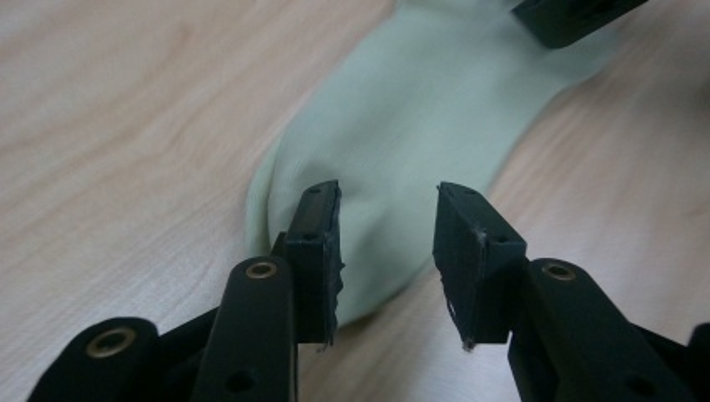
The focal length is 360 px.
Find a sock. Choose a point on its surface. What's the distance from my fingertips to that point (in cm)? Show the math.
Where the fingertips would meet: at (388, 222), depth ~ 11.2 cm
Sock: at (419, 108), depth ~ 15.2 cm
Ahead = object depth - fingertip depth = 15.2 - 11.2 = 4.0 cm
Right of the fingertips ~ 1.7 cm
Down from the fingertips ~ -4.6 cm
Distance = sqrt(ahead**2 + right**2 + down**2) = sqrt(4.0**2 + 1.7**2 + (-4.6)**2) = 6.3 cm
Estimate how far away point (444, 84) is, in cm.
16.0
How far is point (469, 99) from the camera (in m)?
0.16
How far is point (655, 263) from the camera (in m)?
0.13
